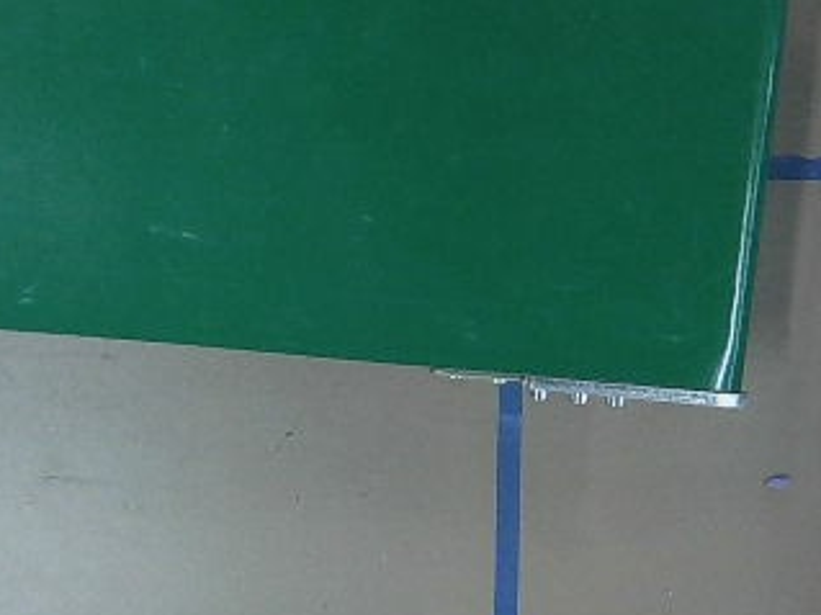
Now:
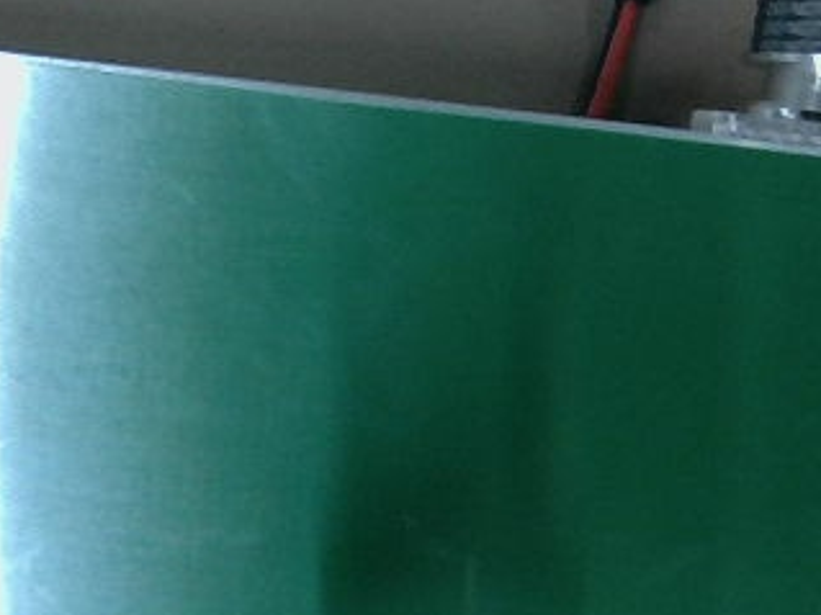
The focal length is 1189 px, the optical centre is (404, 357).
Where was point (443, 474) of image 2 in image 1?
[325, 80]
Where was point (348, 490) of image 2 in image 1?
[285, 89]
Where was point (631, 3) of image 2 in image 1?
out of view
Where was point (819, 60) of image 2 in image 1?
out of view
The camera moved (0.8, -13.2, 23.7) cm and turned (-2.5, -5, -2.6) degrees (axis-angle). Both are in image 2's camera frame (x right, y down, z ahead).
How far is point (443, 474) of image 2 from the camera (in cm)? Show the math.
In image 1: (325, 80)
Lens distortion: small
Corrected for the turn = (325, 80) rotated by (2.5, 5, 2.6) degrees = (443, 24)
Disparity in y = 24 - 474 = -450 px
Pixels from centre = 24 - 357 = -333 px
Depth = (focal length * move down - pixels from centre * move ahead) / disparity = (1189 * (-13.2) - (-333) * 23.7) / (-450) = (-15694.8 - (-7892.1)) / (-450) = -7802.7 / (-450) = 17.3 cm
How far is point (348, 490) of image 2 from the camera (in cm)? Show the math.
In image 1: (285, 89)
Lens distortion: small
Corrected for the turn = (285, 89) rotated by (2.5, 5, 2.6) degrees = (402, 32)
Disparity in y = 32 - 490 = -458 px
Pixels from centre = 32 - 357 = -325 px
Depth = (focal length * move down - pixels from centre * move ahead) / disparity = (1189 * (-13.2) - (-325) * 23.7) / (-458) = (-15694.8 - (-7702.5)) / (-458) = -7992.3 / (-458) = 17.5 cm
